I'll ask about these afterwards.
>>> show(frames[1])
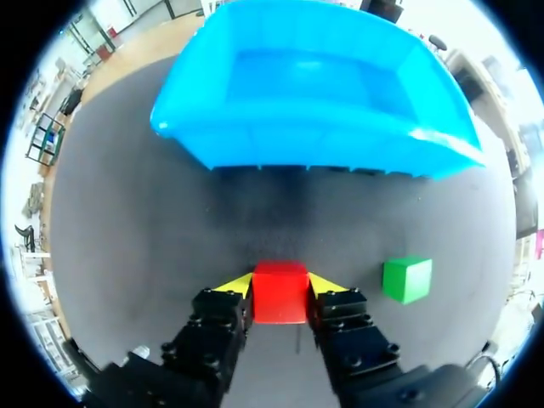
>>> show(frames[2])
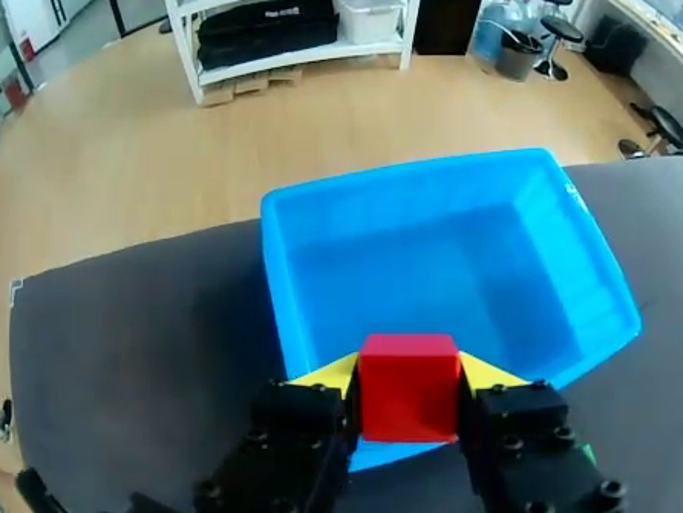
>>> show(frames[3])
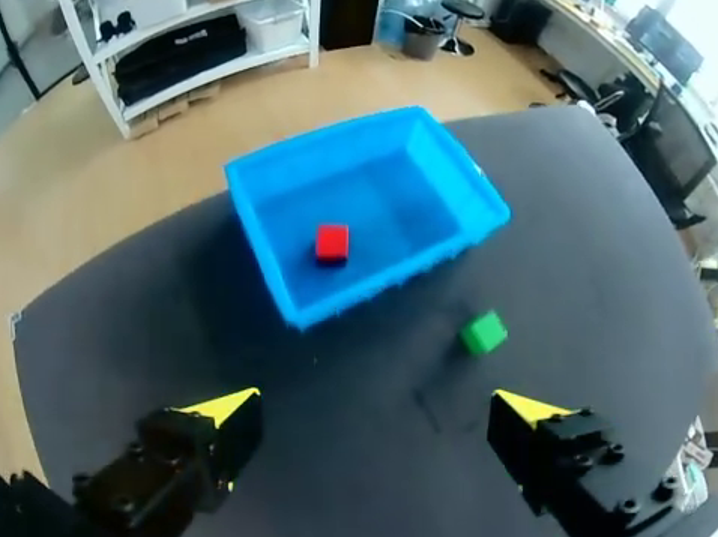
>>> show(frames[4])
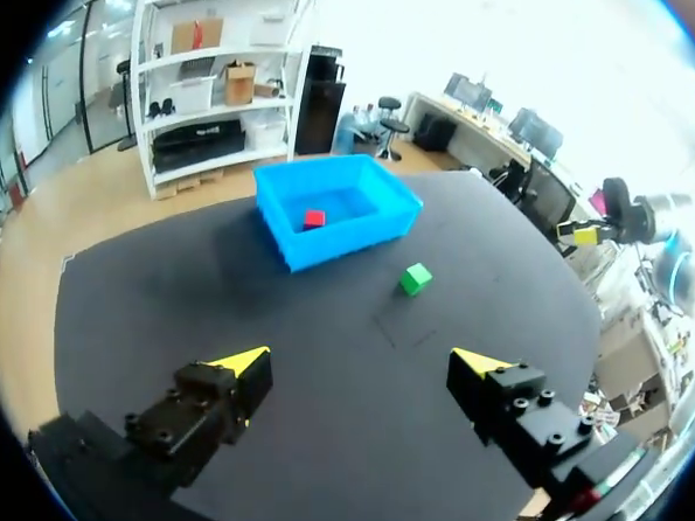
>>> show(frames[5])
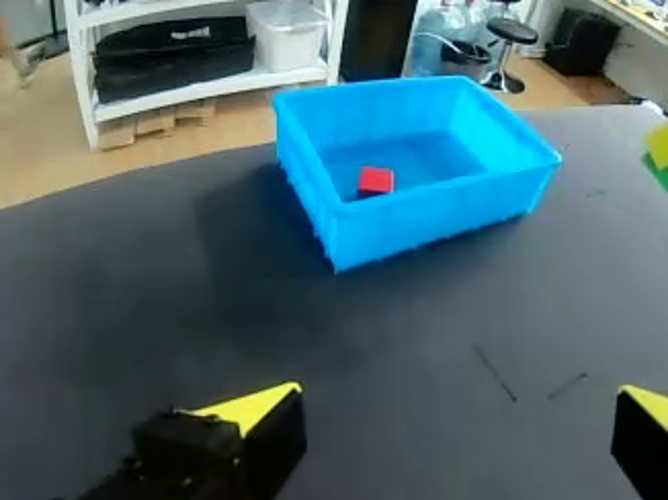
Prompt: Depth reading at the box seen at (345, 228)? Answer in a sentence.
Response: The box seen at (345, 228) is at a depth of 0.303 m.

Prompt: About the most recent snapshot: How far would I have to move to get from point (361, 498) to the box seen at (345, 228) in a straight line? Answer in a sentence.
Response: The estimated distance from the box seen at (345, 228) to point (361, 498) is 0.179 m.

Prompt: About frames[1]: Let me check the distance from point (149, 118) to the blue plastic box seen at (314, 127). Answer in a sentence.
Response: The straight-line distance between point (149, 118) and the blue plastic box seen at (314, 127) is 0.177 m.

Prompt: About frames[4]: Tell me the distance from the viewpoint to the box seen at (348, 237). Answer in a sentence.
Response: The photo places the box seen at (348, 237) at a depth of 0.334 m.

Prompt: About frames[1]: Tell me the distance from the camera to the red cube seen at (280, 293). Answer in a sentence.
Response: From the lens, the red cube seen at (280, 293) is about 0.092 m away.

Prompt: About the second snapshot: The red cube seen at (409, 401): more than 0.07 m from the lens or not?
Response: yes

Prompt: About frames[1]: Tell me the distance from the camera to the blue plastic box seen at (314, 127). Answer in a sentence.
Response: By my estimate, the blue plastic box seen at (314, 127) is 0.068 m from the camera.

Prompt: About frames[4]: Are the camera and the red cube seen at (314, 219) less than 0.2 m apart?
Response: no

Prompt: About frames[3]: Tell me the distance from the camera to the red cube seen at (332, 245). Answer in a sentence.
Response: The camera depth at the red cube seen at (332, 245) is 0.287 m.

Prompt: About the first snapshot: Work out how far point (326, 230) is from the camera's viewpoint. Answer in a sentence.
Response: Relative to the camera, point (326, 230) sits at a depth of 0.122 m.

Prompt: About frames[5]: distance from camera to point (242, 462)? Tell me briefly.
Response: Point (242, 462) sits 0.077 m from the camera.

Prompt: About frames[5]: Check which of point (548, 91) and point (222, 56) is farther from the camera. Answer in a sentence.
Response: Of point (548, 91) and point (222, 56), the camera is farther from point (548, 91).

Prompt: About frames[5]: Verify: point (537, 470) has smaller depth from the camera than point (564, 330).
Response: yes

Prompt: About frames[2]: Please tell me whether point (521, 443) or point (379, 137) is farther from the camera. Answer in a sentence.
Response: Between point (521, 443) and point (379, 137), the object deeper in the scene is point (379, 137).

